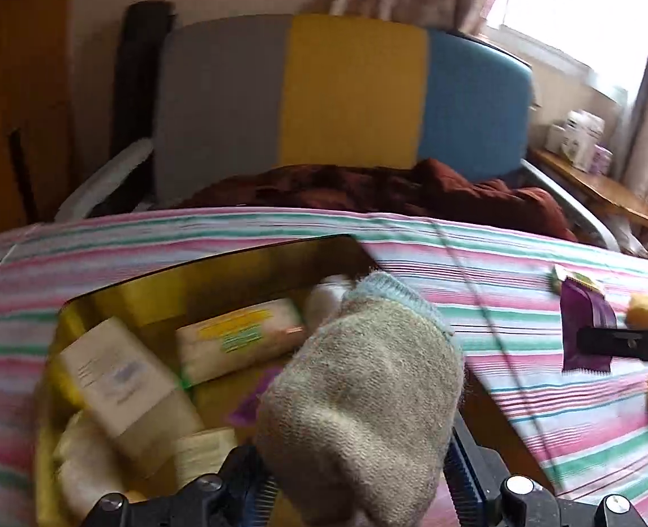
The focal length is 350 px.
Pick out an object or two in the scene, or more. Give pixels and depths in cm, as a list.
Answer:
- open gold box [99,300]: 25.4 cm
- rolled beige sock [365,410]: 7.5 cm
- dark red blanket [382,192]: 80.6 cm

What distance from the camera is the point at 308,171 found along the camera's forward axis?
2.235ft

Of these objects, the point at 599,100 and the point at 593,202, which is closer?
the point at 593,202

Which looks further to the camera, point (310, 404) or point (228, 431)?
point (228, 431)

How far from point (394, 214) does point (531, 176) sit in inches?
28.49

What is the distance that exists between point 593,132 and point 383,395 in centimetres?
144.4

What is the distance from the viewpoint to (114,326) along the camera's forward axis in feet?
0.714

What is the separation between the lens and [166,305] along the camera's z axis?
288mm

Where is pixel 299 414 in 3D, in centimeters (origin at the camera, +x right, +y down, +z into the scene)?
(-0.6, 3.4, 7.3)

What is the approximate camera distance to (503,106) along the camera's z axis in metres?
0.900

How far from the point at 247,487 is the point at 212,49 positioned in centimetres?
103.8

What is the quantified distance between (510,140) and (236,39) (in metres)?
0.859

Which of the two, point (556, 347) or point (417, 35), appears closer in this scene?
point (556, 347)

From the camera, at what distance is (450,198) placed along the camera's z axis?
2.300 feet

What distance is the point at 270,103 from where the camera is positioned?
87.3 centimetres

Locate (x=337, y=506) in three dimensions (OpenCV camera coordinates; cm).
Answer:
(0.2, 5.6, 6.7)

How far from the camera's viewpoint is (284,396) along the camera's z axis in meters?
0.078

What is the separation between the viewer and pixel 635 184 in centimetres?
112.4
